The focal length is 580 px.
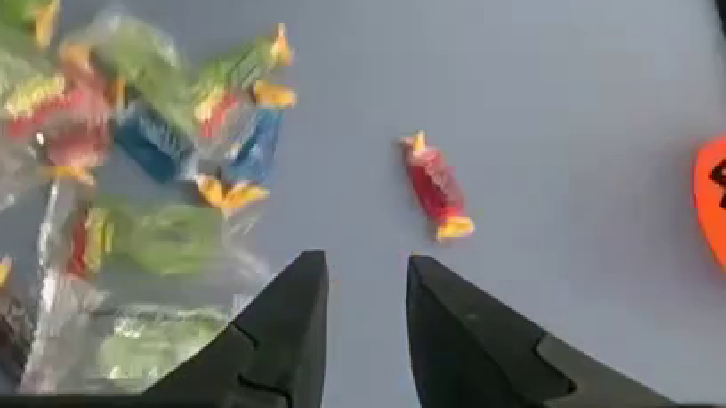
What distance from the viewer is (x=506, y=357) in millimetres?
70

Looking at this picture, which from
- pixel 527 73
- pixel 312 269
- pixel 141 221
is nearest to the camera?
pixel 312 269

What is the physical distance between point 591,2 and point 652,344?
220 millimetres

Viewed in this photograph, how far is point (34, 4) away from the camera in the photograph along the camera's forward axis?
179 mm

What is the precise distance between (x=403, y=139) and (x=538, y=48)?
0.13m

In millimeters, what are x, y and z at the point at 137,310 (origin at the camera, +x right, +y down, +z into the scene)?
(-72, 34, 179)

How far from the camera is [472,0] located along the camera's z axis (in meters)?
0.32

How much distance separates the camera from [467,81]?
11.97 inches

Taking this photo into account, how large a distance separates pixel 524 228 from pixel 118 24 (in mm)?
215

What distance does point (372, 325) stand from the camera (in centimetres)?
23.9

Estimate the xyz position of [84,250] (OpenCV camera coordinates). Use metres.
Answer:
(-0.086, 0.014, 0.172)

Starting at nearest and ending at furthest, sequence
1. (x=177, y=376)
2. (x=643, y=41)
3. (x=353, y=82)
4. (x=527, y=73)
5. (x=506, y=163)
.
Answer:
(x=177, y=376), (x=353, y=82), (x=506, y=163), (x=527, y=73), (x=643, y=41)

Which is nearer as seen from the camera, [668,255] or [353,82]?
[353,82]

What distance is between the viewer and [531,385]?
6.4 cm

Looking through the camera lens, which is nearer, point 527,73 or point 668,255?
point 527,73

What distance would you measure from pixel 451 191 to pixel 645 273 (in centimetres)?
16.3

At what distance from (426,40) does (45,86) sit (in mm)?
186

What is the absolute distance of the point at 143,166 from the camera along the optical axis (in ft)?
0.64

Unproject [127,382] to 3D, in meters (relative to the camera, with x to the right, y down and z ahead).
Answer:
(-0.072, 0.055, 0.173)

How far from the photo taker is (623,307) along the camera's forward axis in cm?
33.8

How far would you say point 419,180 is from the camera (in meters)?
0.27

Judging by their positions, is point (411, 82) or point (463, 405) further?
point (411, 82)

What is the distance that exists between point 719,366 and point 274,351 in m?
0.40
